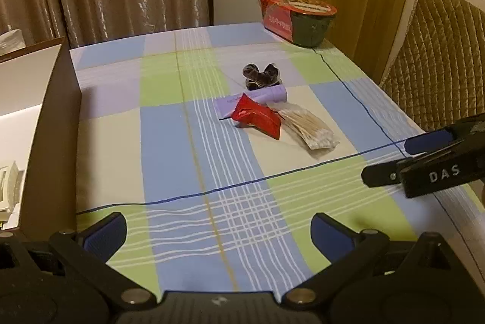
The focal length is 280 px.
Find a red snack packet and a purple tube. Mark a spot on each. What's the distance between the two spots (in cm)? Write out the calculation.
Red snack packet: at (248, 112), depth: about 38.3 cm
Purple tube: at (273, 93), depth: about 41.4 cm
Offset in the image plane: about 5.3 cm
Depth offset = 41.4 - 38.3 = 3.1 cm
Straight-line distance = sqrt(offset in the image plane^2 + depth offset^2) = sqrt(5.3^2 + 3.1^2) = 6.1 cm
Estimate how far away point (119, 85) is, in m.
0.47
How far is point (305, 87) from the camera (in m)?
0.47
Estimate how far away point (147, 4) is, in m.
1.35
